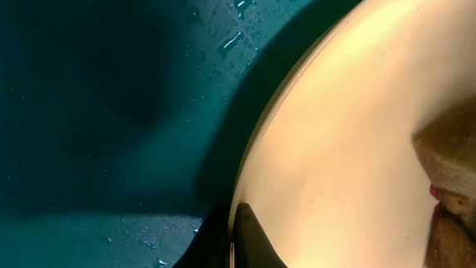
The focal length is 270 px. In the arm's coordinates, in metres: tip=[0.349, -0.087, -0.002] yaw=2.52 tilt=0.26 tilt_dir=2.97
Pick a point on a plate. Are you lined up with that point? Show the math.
Plate: pixel (336, 138)
Spot straight below the gripper: (225, 207)
Offset right in the image ≈ 0.043 m
Offset up in the image ≈ 0.024 m
Image right, in the arm's axes = (cos(yaw), sin(yaw)) = (cos(2.52), sin(2.52)) = (-0.813, 0.582)
Image up, in the arm's axes = (-sin(yaw), cos(yaw)) = (-0.582, -0.813)
Move = offset right · image right + offset up · image up = 0.043 · (-0.813, 0.582) + 0.024 · (-0.582, -0.813) = (-0.049, 0.006) m
Goal = tip + move = (0.349, -0.087) + (-0.049, 0.006) = (0.300, -0.081) m
Distance to move = √((-0.049)² + 0.006²) = 0.049 m
Lined up (within 0.02 m)? 0.049 ≥ 0.02, so no
